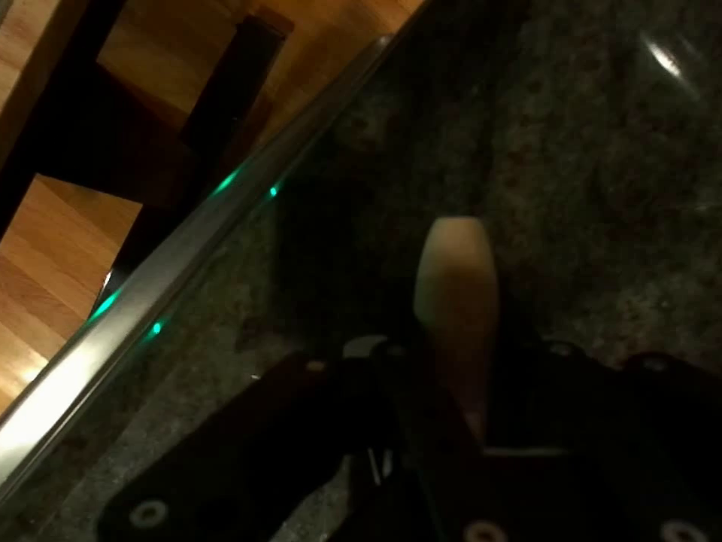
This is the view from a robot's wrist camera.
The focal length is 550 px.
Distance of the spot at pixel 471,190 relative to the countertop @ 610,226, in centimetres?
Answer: Roughly 4.9 cm
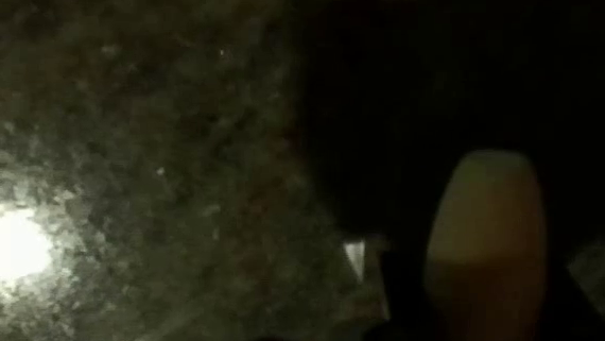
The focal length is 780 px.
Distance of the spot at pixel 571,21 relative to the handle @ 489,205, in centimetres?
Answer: Roughly 4.6 cm
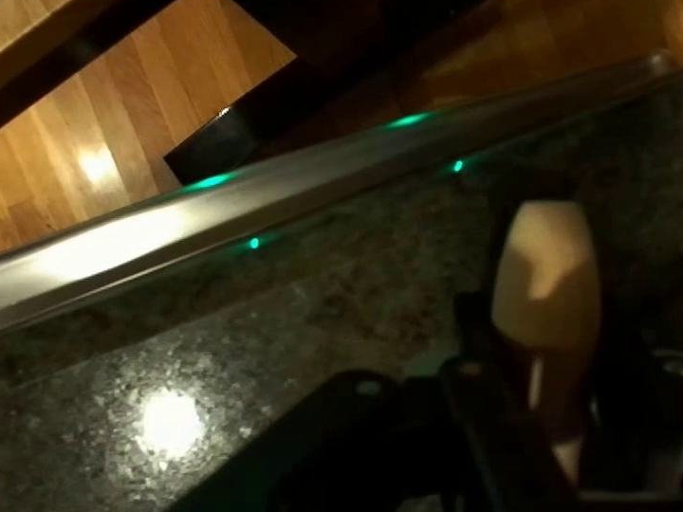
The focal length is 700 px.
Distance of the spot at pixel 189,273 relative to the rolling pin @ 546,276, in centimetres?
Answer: Roughly 10.5 cm
